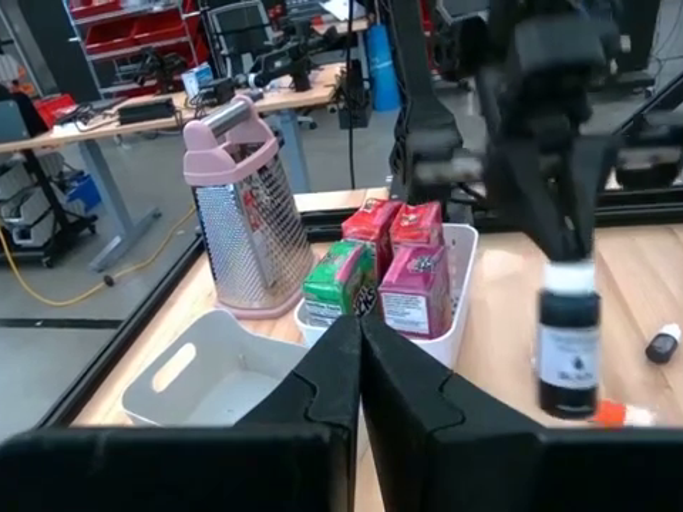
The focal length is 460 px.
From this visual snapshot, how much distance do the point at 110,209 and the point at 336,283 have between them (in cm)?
285.4

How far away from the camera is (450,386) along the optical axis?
7.1cm

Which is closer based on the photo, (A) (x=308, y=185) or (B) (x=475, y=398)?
(B) (x=475, y=398)

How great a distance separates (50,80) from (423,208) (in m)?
5.57

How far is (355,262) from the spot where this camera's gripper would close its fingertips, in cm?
31.7

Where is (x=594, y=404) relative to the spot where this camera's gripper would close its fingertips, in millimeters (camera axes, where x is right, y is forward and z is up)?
(150, 178, -71)

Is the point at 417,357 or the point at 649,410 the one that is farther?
the point at 649,410

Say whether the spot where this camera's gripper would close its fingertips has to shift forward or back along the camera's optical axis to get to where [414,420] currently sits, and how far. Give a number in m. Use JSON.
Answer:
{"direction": "back", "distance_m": 0.047}

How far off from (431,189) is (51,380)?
6.809 ft

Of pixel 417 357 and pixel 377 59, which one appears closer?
pixel 417 357

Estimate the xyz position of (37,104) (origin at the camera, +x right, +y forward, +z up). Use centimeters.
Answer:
(-160.3, 233.8, 80.1)

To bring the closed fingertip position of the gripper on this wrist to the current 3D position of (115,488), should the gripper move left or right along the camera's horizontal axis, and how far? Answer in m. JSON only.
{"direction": "left", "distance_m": 0.022}

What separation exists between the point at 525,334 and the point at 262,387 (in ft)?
0.91

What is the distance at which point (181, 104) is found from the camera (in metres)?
2.15

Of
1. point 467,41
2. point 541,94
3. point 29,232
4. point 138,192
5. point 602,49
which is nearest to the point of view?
point 602,49

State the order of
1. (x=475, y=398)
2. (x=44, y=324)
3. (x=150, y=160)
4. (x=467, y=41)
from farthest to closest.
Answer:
(x=150, y=160), (x=44, y=324), (x=467, y=41), (x=475, y=398)

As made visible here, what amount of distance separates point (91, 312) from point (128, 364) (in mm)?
2024

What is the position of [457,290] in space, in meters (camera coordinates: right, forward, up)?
(0.134, 0.543, -0.041)

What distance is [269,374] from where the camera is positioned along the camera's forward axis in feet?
1.59

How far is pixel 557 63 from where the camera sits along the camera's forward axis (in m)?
0.28

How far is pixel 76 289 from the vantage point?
250.5cm

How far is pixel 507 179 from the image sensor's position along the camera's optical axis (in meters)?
0.31

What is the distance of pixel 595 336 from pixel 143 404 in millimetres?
362

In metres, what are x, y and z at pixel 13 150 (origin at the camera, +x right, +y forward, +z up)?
(-1.674, 2.252, 0.542)

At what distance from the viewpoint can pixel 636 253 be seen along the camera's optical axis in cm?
57.0

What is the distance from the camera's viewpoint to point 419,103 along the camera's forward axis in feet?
1.96

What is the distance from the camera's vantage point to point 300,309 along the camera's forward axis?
0.44 meters
